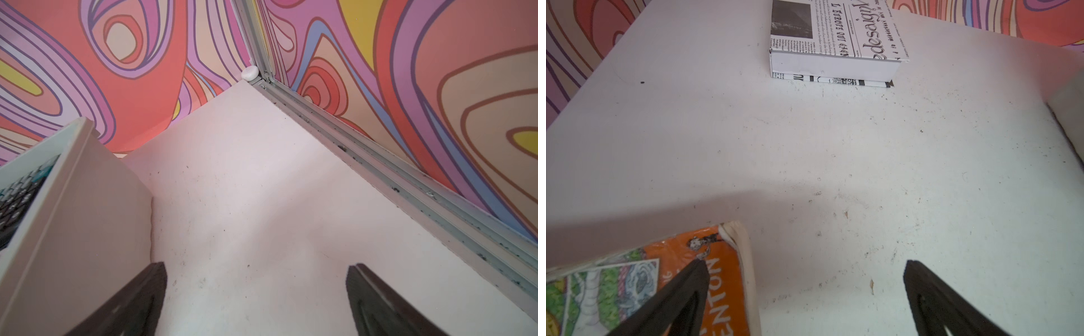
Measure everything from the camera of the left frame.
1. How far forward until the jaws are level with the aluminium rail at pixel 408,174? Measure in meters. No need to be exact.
0.15 m
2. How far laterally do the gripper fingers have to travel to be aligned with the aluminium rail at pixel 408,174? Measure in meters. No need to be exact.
Right 0.19 m
